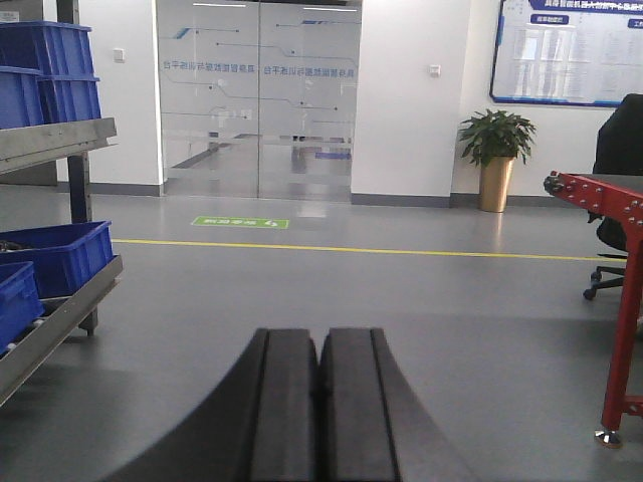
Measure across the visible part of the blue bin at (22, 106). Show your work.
Physical span ≈ 14.3 cm
Edge pixels: (22, 68), (22, 127)
Span in pixels = 127 - 68 = 59 px
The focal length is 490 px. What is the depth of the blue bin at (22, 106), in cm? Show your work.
Depth = focal length * physical span / span in pixels = 490 * 14.3 / 59 = 118.8 cm
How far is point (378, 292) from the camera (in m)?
2.55
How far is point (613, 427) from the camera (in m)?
1.53
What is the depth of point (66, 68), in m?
1.55
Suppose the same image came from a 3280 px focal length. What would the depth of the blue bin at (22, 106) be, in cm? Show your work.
Depth = focal length * physical span / span in pixels = 3280 * 14.3 / 59 = 795.0 cm
